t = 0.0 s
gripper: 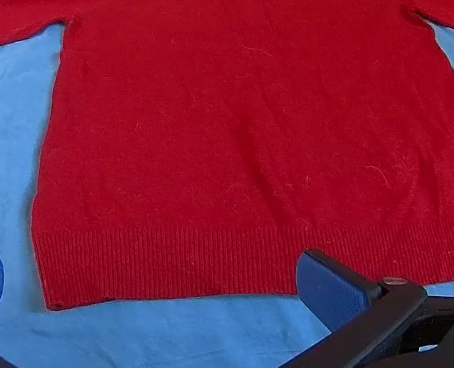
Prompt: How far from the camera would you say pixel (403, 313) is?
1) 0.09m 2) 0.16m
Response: 1

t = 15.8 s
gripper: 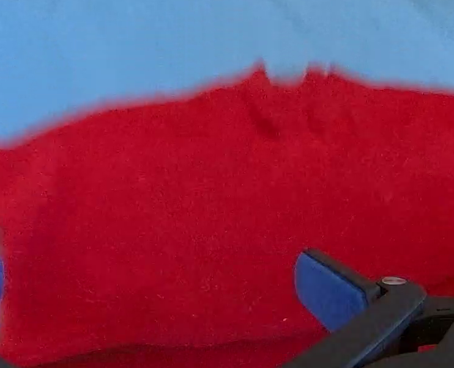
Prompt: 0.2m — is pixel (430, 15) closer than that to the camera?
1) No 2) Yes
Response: 1

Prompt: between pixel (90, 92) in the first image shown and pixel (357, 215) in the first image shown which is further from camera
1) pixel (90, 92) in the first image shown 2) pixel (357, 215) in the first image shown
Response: 1

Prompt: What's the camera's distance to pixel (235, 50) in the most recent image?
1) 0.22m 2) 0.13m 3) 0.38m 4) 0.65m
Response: 3

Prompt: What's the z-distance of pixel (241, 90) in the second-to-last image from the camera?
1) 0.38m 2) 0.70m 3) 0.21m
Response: 1

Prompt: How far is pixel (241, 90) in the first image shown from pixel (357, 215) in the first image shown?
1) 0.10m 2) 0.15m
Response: 2

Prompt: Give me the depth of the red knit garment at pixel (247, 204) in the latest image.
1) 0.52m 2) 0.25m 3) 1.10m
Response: 2

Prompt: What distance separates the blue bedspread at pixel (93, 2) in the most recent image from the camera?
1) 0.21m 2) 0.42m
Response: 2

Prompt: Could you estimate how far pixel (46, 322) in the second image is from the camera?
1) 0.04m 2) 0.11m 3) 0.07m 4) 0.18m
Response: 4

